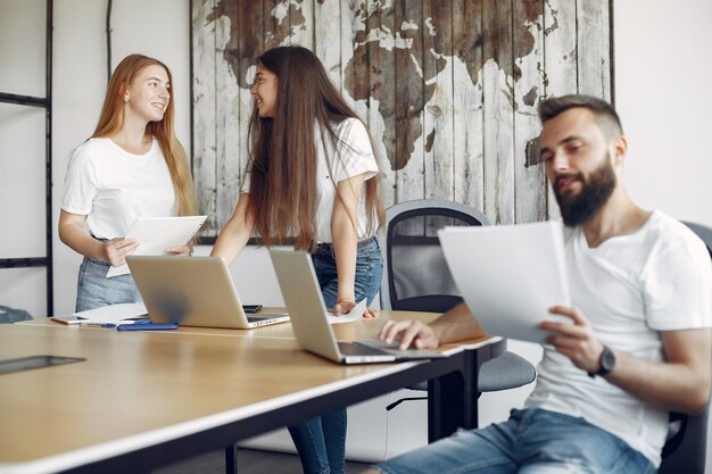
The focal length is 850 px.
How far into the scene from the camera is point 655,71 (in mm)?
3006

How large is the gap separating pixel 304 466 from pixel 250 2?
2.20m

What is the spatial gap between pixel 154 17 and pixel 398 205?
1808 mm

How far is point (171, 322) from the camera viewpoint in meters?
2.15

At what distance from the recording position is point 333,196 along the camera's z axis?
2.51 meters

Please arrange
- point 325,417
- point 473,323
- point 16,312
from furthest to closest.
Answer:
point 16,312
point 325,417
point 473,323

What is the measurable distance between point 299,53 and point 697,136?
142cm

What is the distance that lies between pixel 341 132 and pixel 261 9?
4.91 feet

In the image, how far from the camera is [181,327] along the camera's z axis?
6.88 feet

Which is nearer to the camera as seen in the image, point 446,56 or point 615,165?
point 615,165

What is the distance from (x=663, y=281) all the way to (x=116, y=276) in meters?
1.83

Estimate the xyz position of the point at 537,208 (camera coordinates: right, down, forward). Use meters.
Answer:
(0.68, -0.11, 3.20)

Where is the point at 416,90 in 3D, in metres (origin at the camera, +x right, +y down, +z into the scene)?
(0.24, -0.59, 3.39)

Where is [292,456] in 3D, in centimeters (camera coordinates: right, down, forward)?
(-28, 97, 376)

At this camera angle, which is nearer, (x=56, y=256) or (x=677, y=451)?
(x=677, y=451)

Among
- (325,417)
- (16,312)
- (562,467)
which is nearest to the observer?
(562,467)

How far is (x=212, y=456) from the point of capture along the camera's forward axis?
12.2 feet

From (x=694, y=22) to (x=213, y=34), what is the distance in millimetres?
2061

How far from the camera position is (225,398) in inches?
46.9

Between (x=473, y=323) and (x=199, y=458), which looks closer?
(x=473, y=323)

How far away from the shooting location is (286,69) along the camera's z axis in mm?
2527

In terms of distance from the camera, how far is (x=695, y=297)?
137 cm

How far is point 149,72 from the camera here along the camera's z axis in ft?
9.48
